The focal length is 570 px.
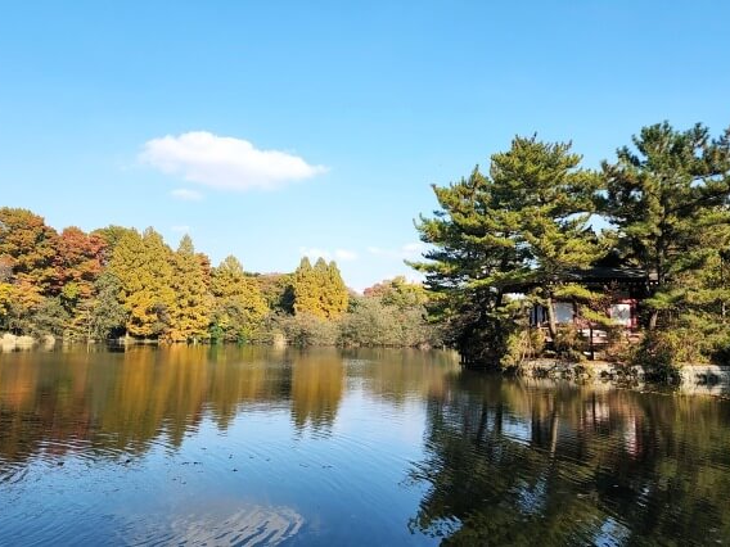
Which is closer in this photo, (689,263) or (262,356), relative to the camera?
(689,263)

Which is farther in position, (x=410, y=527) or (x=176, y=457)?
(x=176, y=457)

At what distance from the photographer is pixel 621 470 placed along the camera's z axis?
32.6 ft

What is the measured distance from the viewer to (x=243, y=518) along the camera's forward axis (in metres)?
7.24

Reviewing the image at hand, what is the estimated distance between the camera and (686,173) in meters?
22.7

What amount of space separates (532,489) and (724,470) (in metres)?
3.82

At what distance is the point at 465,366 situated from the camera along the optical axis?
3331 centimetres

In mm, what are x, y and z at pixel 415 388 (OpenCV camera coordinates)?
(1986, 4520, 22353)

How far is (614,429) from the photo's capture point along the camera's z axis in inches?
533

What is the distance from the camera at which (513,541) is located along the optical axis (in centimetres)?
670

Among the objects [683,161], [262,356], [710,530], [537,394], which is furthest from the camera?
[262,356]

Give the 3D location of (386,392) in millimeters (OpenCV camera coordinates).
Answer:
(778, 4403, 21041)

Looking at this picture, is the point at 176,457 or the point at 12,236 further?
the point at 12,236

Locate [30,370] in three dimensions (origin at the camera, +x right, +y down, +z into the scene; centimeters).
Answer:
(-1376, 399, 2299)

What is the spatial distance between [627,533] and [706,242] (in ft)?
65.2

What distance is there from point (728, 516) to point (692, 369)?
1638cm

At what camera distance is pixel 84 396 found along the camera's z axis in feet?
55.6

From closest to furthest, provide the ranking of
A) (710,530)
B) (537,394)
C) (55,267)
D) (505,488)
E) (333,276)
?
(710,530) < (505,488) < (537,394) < (55,267) < (333,276)

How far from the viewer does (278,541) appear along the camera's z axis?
6527mm

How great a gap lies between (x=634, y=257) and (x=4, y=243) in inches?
1756

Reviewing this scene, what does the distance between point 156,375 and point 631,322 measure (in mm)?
21470

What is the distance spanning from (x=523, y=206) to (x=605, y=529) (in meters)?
20.0

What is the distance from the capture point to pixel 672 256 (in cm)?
2357
